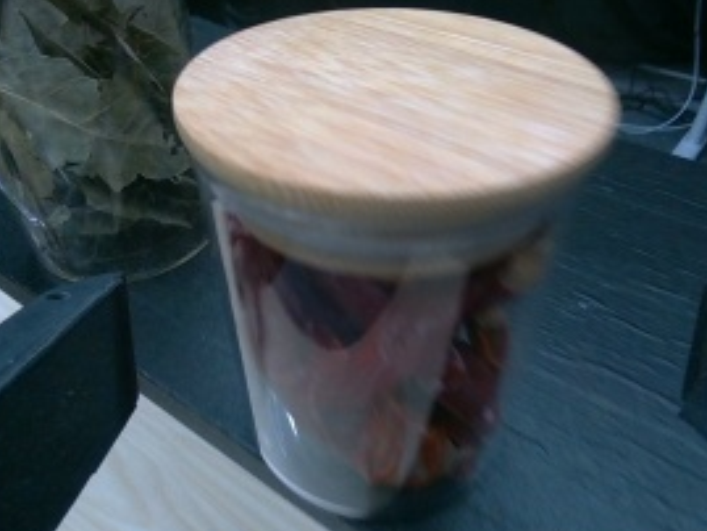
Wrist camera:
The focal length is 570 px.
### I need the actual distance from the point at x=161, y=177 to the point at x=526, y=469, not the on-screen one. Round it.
About 13 cm.

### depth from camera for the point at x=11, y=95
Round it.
About 14 cm.

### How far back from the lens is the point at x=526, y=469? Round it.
Looks like 13 cm.

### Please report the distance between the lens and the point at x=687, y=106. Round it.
That's 189 cm.

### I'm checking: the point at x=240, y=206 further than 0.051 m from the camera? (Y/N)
Y

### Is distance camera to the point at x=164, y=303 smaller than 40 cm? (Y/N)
Y

